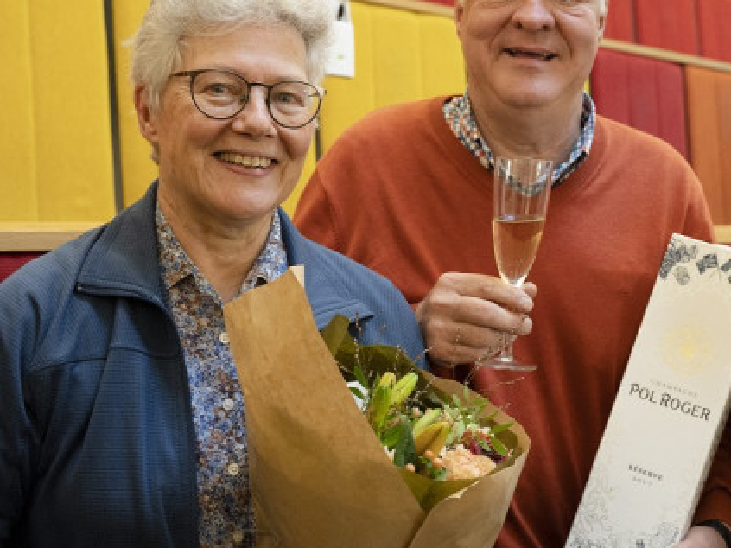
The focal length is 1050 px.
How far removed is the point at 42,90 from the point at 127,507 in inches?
43.0

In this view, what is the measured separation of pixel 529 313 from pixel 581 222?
0.10 metres

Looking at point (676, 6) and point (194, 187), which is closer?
point (194, 187)

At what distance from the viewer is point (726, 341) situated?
0.84 metres

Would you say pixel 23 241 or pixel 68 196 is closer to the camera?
pixel 23 241

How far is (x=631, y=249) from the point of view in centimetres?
99

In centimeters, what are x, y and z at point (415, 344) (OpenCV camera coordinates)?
(4, 6, 87)

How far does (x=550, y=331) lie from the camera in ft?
3.19

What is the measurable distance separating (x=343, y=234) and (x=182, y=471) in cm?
37

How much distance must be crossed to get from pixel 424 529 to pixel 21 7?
1294 mm

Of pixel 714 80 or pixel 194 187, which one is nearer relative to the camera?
pixel 194 187

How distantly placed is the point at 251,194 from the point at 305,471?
0.78ft

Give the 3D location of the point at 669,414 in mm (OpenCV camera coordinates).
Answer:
(254, 117, 860)

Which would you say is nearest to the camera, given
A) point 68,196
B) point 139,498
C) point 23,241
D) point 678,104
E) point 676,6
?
point 139,498

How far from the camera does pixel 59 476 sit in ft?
2.44

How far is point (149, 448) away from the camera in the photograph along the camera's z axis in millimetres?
742

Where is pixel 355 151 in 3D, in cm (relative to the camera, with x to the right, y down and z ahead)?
(-1, -12, 107)

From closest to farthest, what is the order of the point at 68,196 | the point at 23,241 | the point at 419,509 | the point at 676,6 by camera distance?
the point at 419,509, the point at 23,241, the point at 68,196, the point at 676,6

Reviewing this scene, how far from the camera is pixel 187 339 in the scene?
0.79 m

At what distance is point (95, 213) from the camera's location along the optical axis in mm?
1732

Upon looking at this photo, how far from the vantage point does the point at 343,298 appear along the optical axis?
828mm

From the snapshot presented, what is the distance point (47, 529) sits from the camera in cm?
75

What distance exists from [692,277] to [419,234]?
0.88ft
